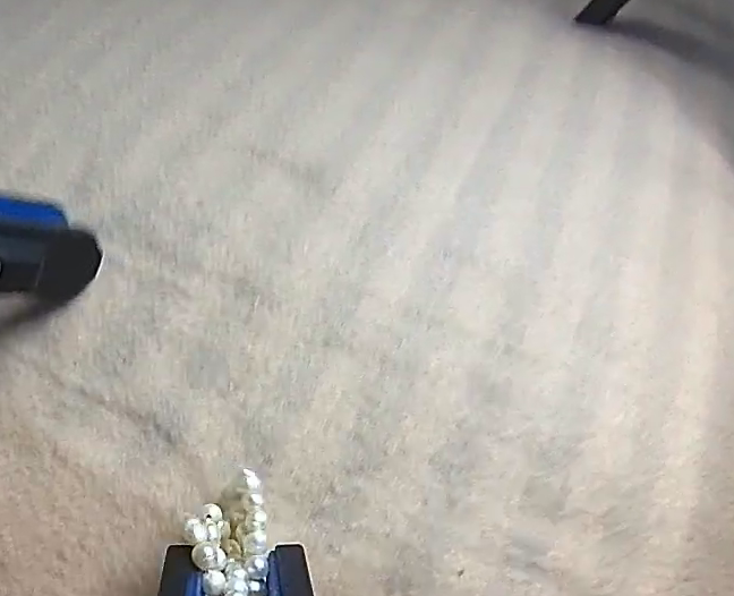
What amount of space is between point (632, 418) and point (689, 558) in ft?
0.124

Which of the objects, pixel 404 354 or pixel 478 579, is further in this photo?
pixel 404 354

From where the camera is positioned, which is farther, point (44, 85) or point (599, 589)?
point (44, 85)

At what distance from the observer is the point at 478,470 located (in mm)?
154

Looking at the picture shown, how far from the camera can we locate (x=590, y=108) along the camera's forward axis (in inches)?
9.67

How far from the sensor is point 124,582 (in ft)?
0.419

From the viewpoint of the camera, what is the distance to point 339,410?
15.9cm

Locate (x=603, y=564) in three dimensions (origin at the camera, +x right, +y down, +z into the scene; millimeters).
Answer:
(55, 57, 143)

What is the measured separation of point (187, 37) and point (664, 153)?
180mm

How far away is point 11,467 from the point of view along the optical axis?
14.0 cm

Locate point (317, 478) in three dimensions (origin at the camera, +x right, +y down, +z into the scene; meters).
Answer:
(-0.010, 0.039, 0.149)

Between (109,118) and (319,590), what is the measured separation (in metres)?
0.164

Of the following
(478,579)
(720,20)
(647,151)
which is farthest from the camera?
(720,20)

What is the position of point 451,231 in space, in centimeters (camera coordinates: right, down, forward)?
(2.4, -1.9, 19.7)

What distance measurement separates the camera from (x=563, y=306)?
0.609 ft

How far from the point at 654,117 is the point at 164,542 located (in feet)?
0.749

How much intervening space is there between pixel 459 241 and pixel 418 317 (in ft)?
0.099

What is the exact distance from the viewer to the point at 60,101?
22.0 cm

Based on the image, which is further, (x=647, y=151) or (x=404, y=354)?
(x=647, y=151)

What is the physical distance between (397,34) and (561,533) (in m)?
0.193

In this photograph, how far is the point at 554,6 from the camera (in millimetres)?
292

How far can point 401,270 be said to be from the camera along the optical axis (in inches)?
7.35

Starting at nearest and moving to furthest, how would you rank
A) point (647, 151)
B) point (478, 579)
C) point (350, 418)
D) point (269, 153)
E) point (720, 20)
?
1. point (478, 579)
2. point (350, 418)
3. point (269, 153)
4. point (647, 151)
5. point (720, 20)
